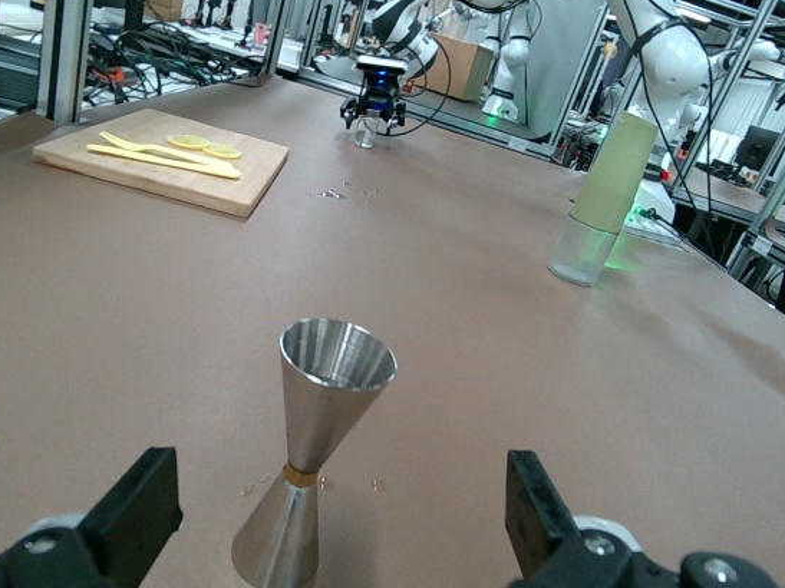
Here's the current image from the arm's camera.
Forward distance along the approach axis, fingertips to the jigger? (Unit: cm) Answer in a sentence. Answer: The forward distance from the fingertips along the gripper's axis to the jigger is 7.1 centimeters.
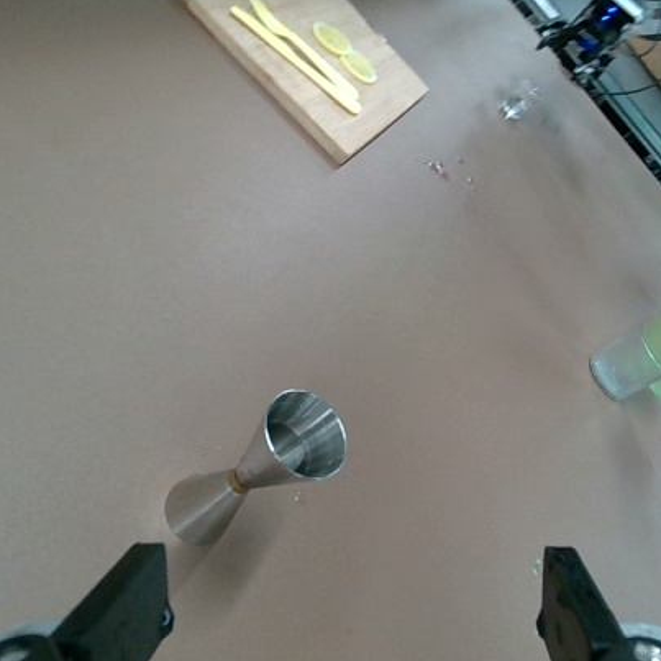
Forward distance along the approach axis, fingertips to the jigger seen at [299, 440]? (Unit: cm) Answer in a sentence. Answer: The forward distance from the fingertips along the gripper's axis to the jigger is 16.2 centimeters.
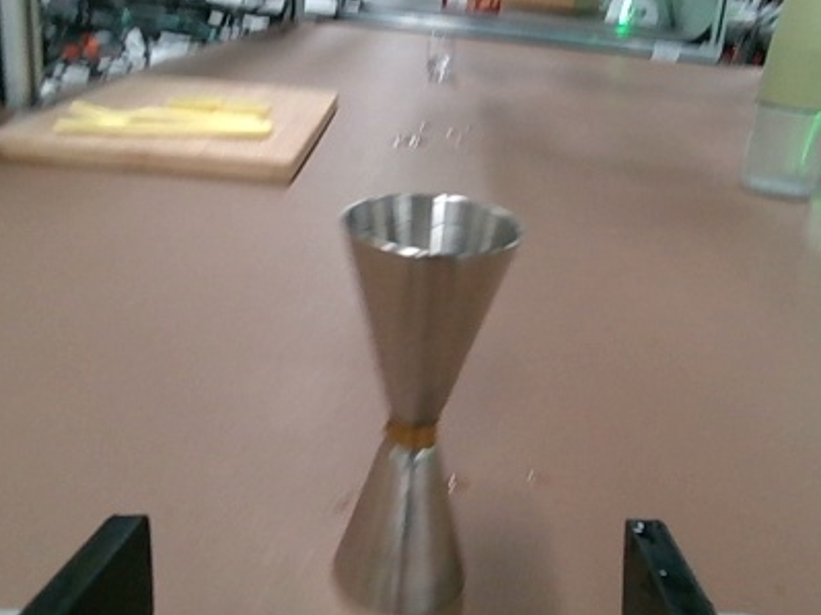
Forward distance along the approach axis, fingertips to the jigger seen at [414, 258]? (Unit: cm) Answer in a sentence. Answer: The forward distance from the fingertips along the gripper's axis to the jigger is 2.4 centimeters.
